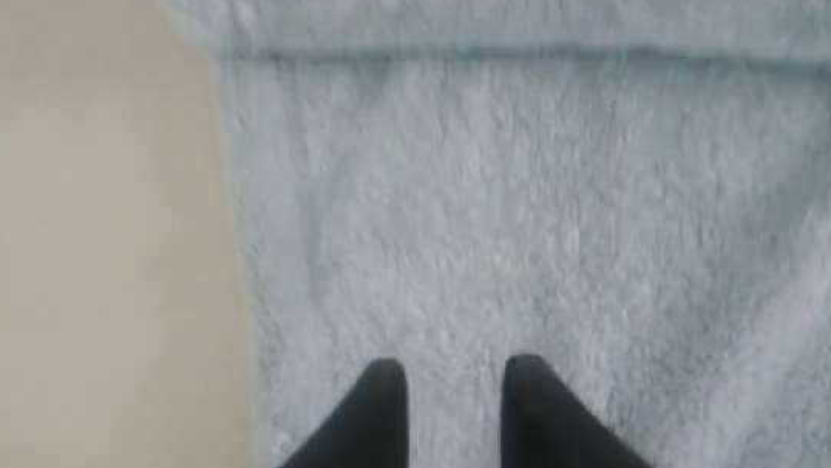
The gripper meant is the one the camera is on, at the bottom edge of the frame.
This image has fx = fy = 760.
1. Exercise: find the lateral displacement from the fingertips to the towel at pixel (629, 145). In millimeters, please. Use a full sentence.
To be in line with the towel at pixel (629, 145), the fingertips should slide 44 millimeters right.
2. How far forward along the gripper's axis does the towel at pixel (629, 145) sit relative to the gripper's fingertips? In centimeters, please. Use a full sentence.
In the pointing direction, the distance still to close between the jaws and the towel at pixel (629, 145) is 9.2 centimeters.
